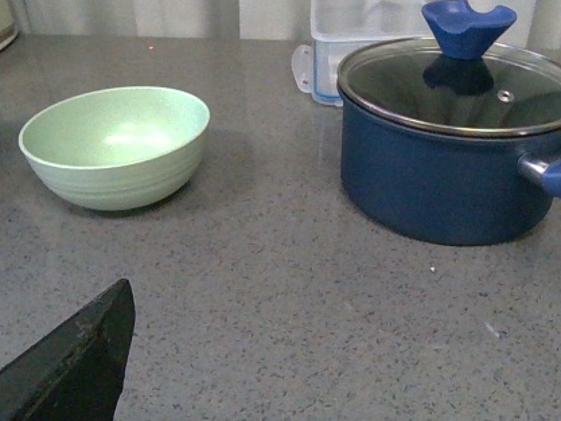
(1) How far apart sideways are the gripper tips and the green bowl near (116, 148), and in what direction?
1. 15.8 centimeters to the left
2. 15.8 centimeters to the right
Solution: 1
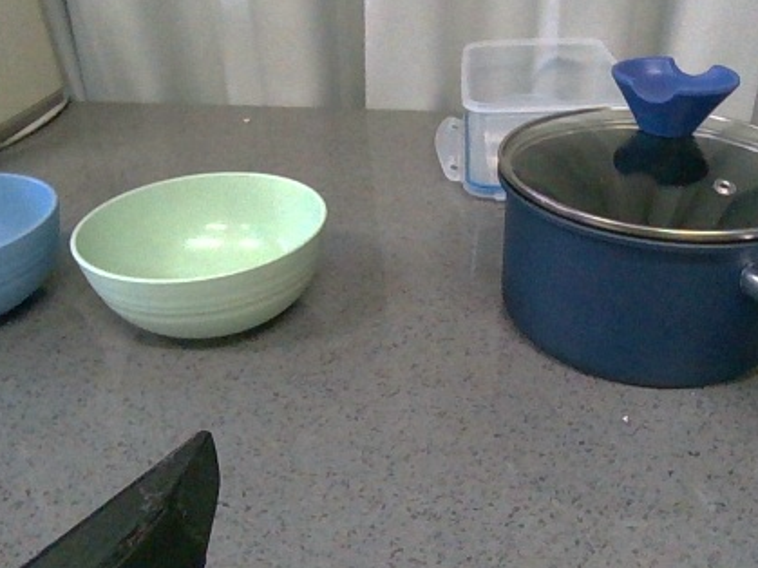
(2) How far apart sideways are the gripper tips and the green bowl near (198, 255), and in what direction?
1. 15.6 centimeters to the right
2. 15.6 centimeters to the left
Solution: 2
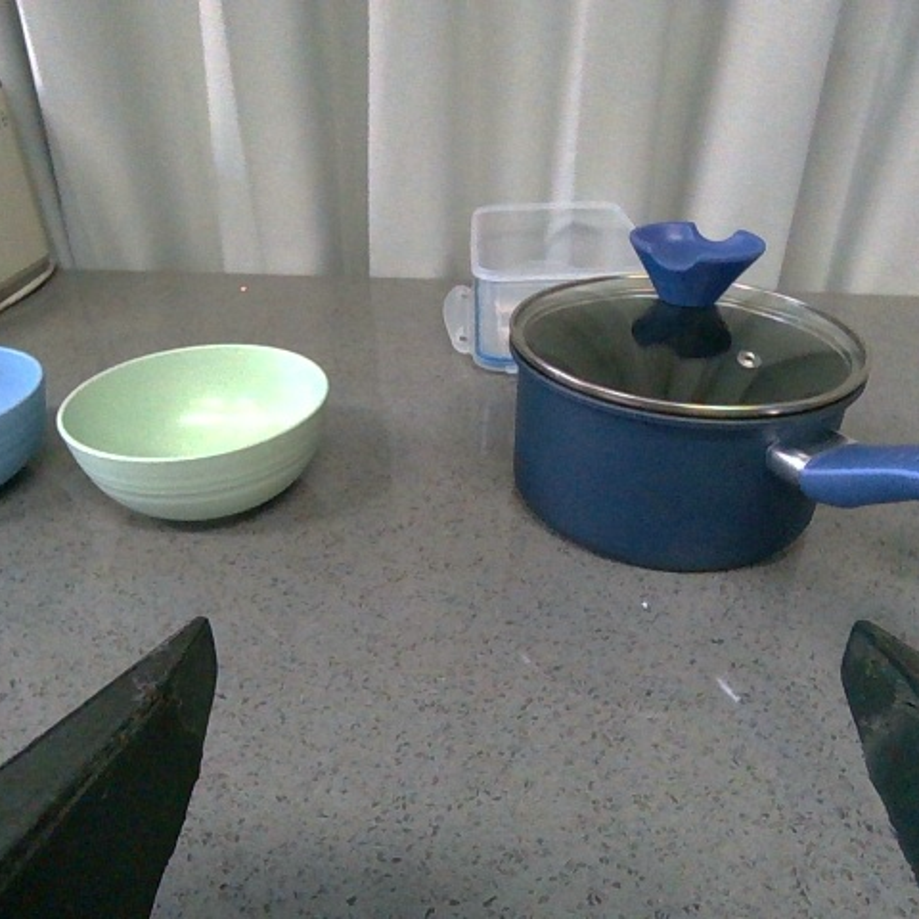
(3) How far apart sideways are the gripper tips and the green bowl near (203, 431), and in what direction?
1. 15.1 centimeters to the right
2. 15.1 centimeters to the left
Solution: 2
